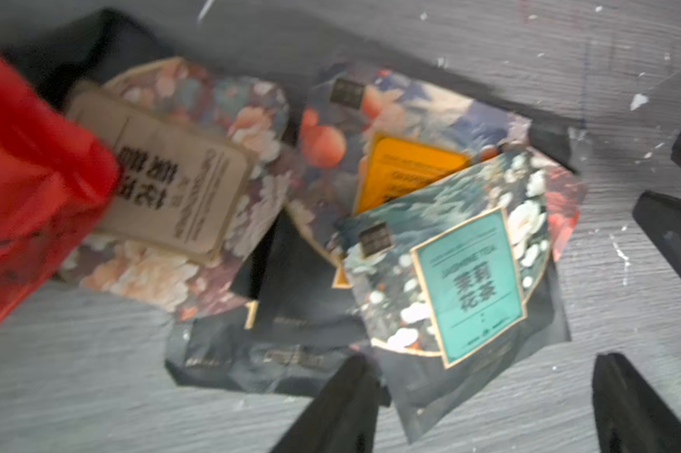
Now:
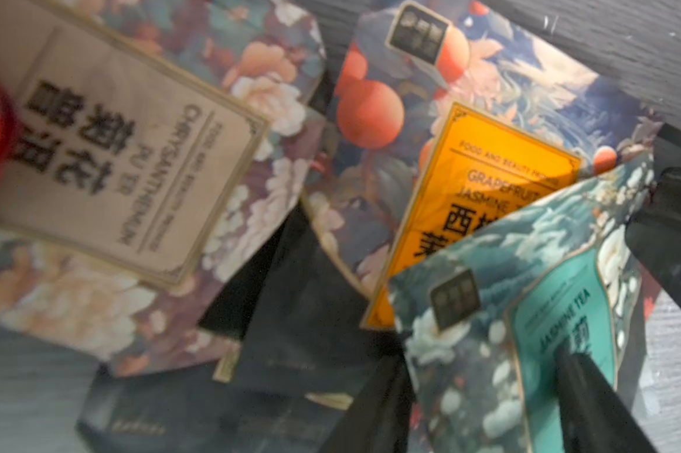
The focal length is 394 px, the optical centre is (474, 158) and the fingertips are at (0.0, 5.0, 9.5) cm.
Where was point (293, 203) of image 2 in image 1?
[279, 205]
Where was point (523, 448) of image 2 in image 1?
[432, 334]
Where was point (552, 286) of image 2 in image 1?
[458, 239]
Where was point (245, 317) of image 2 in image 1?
[255, 282]
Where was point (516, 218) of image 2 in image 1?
[419, 193]
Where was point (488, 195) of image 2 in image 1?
[407, 187]
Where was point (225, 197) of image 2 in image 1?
[235, 203]
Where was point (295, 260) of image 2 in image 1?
[285, 244]
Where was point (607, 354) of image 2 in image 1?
[511, 290]
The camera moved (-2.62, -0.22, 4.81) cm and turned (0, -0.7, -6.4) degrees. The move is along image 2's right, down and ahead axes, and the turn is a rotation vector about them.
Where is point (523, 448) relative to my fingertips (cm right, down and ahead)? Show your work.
Match in image 1: (432, 334)
Lens distortion: small
Without the rotation = (432, 334) rotated by (0, 0.7, 6.4) degrees = (418, 328)
Shift in y = 328 − 448 = -120 px
Pixels from centre = 328 − 158 = 170 px
Depth = (focal length × move down − pixels from centre × move ahead) / shift = (394 × (-0.22) − 170 × 4.81) / (-120) = (-86.68 − 817.7) / (-120) = -904.38 / (-120) = 7.5 cm
Right of the camera ≈ 0.9 cm
Down from the camera ≈ 5.2 cm
Offset = (right, down, depth) − fingertips = (0.9, 5.2, 7.5) − (0.0, 5.0, 9.5) = (0.9, 0.2, -2.0) cm
Would closing now pinch that exact spot? yes
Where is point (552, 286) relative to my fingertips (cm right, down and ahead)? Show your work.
Match in image 1: (458, 239)
Lens distortion: small
Without the rotation = (458, 239) rotated by (0, 0.7, 6.4) degrees = (454, 237)
Shift in x = 454 − 552 = -98 px
Pixels from centre = 454 − 474 = -20 px
Depth = (focal length × move right − pixels from centre × move ahead) / shift = (394 × (-2.62) − (-20) × 4.81) / (-98) = (-1032.28 − (-96.2)) / (-98) = -936.08 / (-98) = 9.6 cm
Right of the camera ≈ 1.9 cm
Down from the camera ≈ 2.9 cm
Offset = (right, down, depth) − fingertips = (1.9, 2.9, 9.6) − (0.0, 5.0, 9.5) = (1.9, -2.1, 0.1) cm
Would closing now pinch that exact spot? no
